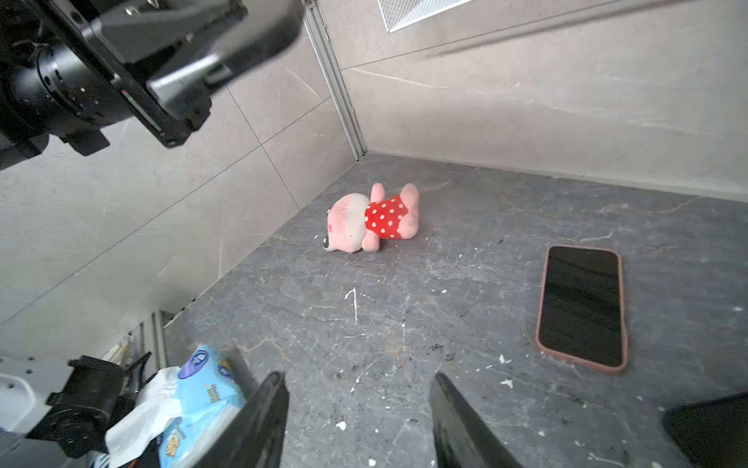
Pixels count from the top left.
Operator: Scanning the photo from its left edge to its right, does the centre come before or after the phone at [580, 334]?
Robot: Before
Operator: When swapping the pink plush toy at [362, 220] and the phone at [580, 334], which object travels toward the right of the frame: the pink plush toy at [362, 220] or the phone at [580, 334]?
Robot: The pink plush toy
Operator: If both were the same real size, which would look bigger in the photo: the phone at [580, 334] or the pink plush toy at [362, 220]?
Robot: The phone
